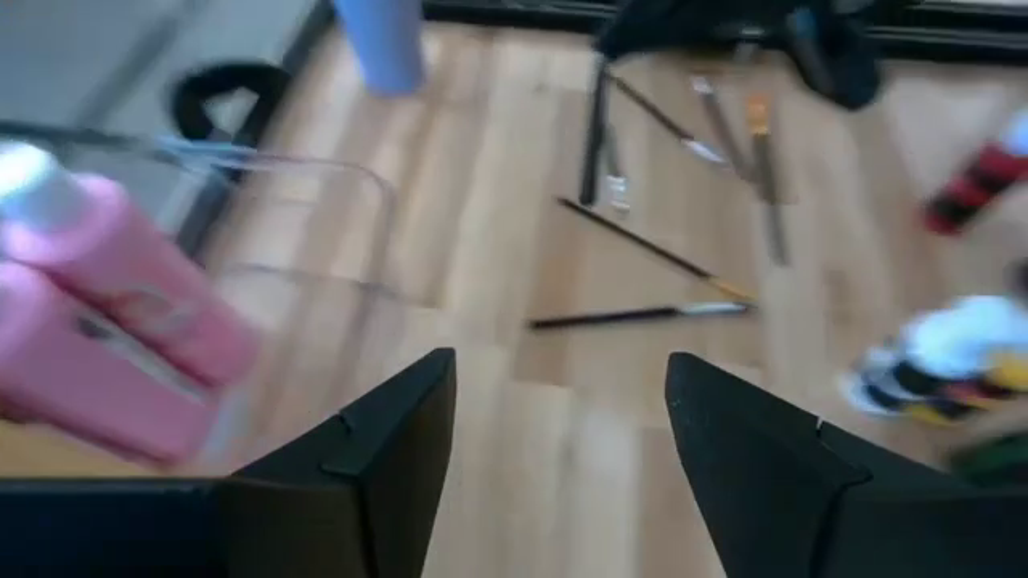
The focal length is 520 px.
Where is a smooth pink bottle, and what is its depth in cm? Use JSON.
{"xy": [81, 233], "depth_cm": 21.4}
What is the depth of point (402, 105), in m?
0.468
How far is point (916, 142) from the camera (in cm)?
44.2
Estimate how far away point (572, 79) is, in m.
0.486
